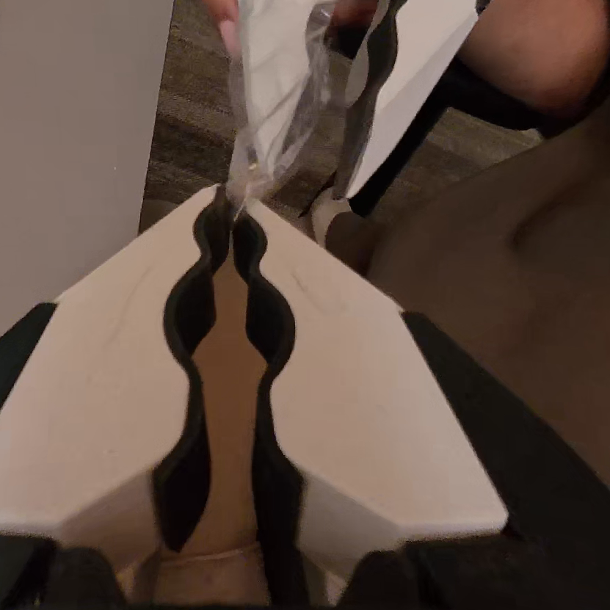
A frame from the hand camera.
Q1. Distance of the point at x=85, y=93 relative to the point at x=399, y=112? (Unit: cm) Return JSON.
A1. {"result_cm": 14}

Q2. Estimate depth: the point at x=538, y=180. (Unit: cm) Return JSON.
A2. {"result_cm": 28}

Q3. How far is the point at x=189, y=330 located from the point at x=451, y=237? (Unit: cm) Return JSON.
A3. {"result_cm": 20}

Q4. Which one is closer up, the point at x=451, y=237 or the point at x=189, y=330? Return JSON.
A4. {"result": "point at x=189, y=330"}

